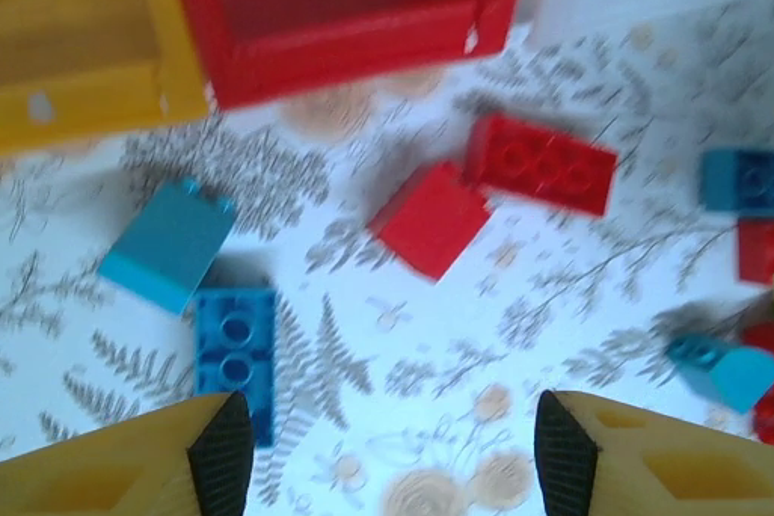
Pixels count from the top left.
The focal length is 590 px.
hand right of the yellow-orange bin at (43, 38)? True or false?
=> True
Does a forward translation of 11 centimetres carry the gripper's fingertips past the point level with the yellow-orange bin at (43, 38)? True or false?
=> False
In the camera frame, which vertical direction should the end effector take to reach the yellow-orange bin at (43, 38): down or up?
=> Up
